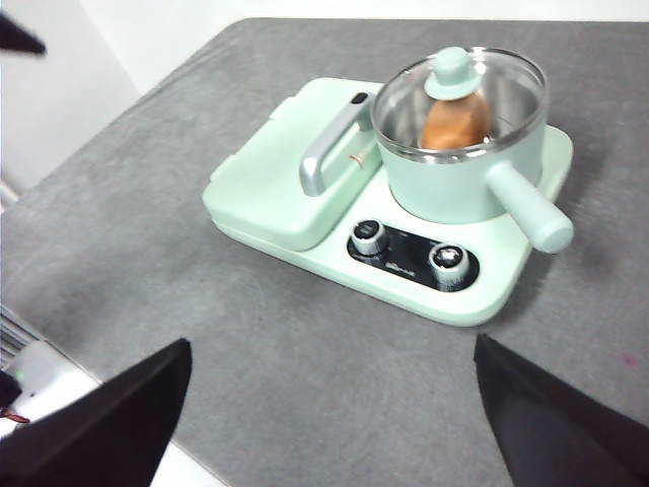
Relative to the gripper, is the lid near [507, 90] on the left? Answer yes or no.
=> No
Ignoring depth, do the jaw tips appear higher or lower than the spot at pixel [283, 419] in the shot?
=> Higher
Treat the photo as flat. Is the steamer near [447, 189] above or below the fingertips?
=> Above
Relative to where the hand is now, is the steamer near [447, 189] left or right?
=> Right
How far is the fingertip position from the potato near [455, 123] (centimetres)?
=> 34.2 centimetres
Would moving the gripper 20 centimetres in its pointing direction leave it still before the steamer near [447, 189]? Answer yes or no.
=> Yes
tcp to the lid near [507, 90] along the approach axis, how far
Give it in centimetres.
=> 35.6 centimetres
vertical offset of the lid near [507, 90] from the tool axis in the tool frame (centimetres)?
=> 4.8 centimetres up
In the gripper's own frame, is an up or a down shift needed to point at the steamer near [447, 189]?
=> Down
